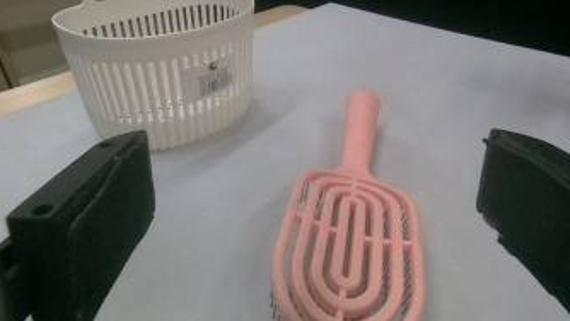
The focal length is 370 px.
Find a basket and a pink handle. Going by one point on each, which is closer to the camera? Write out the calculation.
Basket: at (157, 45), depth ≈ 25.1 cm
Pink handle: at (362, 101), depth ≈ 31.4 cm
Comparison: 25.1 < 31.4
Closer: basket
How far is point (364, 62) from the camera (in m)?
0.461
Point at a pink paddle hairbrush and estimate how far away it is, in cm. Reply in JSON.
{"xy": [347, 268], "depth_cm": 18.3}
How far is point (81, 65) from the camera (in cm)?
26.5
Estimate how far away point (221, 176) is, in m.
0.282
